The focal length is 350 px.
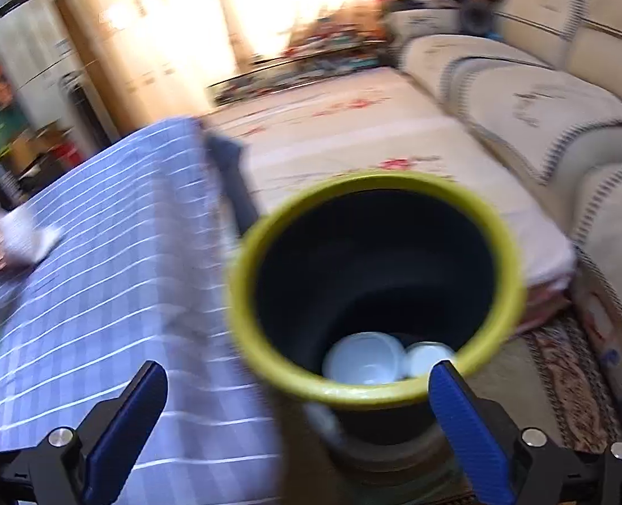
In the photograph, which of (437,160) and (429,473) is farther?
(437,160)

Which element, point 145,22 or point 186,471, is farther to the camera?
point 145,22

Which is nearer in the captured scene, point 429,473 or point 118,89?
point 429,473

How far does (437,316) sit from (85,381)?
1.193 ft

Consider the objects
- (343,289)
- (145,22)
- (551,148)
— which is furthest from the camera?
(145,22)

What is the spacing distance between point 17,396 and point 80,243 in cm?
17.7

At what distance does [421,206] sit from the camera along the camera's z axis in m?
0.326

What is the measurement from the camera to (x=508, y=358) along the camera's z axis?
0.801 meters

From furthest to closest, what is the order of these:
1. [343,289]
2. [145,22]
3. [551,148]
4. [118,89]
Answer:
[118,89] → [145,22] → [551,148] → [343,289]

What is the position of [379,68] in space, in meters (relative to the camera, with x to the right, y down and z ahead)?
(0.482, -1.274, 2.138)

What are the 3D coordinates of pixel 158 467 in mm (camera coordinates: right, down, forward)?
(-75, 106, 136)

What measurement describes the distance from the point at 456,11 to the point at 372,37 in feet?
2.557

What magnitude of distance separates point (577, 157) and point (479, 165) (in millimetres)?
454

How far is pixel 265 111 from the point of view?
197.9 centimetres

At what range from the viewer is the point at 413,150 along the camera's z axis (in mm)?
1264

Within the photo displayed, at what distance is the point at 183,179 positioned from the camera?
0.403 m

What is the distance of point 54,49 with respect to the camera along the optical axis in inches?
66.22

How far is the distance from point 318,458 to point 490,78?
1.319m

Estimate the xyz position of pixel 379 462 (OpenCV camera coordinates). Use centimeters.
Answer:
(9.1, 26.7, 38.2)

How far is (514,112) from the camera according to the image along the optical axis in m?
0.875

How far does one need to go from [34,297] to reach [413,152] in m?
1.269

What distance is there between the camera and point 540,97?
0.806 meters

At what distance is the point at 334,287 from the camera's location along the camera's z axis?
0.396m
